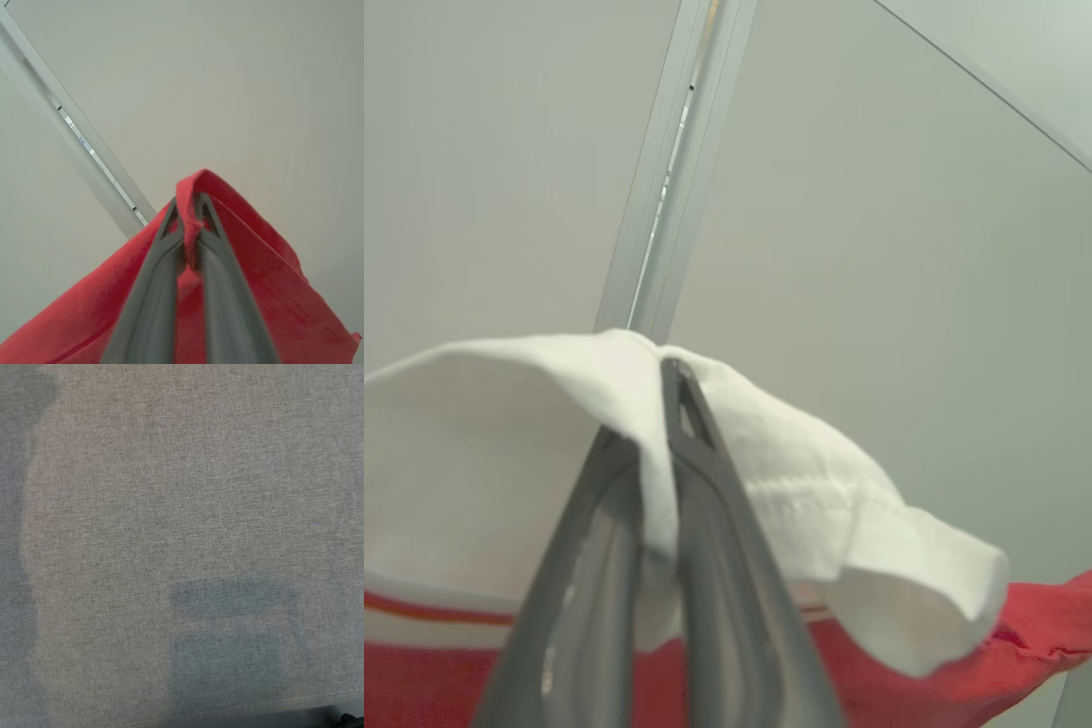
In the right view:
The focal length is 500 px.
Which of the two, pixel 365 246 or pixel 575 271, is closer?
pixel 365 246

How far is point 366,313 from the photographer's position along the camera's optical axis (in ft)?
1.183

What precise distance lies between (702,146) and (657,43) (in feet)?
0.361

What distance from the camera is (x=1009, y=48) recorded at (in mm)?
749

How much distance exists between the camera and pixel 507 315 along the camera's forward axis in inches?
16.61

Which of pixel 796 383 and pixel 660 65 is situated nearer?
pixel 660 65

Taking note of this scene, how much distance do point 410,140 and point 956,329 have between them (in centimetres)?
69.5

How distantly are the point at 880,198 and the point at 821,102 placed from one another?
0.138 m

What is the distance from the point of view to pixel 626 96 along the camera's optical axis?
467 mm

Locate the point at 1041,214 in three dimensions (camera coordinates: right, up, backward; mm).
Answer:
(472, 229, -820)

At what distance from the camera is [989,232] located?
0.760 metres

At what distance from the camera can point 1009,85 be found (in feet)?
2.497

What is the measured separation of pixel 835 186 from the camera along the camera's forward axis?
0.609 m

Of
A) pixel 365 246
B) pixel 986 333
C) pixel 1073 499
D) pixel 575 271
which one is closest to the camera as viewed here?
pixel 365 246

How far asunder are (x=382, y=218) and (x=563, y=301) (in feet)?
0.550

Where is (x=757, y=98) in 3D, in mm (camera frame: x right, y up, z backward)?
(33, 292, -543)

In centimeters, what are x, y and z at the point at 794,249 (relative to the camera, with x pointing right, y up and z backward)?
(7.4, 13.3, -58.3)

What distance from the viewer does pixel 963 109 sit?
72.3 cm

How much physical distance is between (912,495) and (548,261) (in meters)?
0.558

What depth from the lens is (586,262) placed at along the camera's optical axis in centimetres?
45.7

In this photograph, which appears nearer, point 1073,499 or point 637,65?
point 637,65

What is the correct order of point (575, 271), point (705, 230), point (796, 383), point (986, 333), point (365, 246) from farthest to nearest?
1. point (986, 333)
2. point (796, 383)
3. point (705, 230)
4. point (575, 271)
5. point (365, 246)

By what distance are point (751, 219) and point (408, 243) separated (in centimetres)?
34.6
